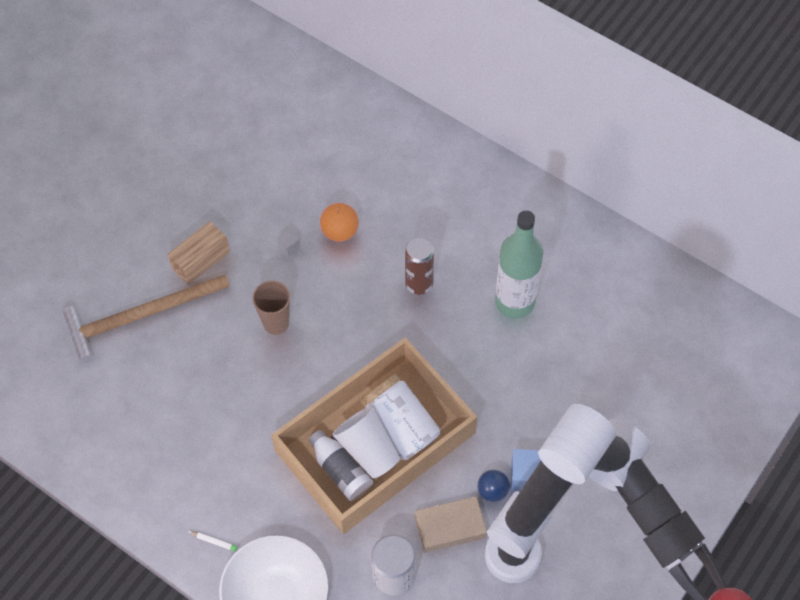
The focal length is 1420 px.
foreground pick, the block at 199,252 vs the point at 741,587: The block at 199,252.
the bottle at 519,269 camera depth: 8.1 ft.
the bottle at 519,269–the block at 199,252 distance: 2.0 ft.
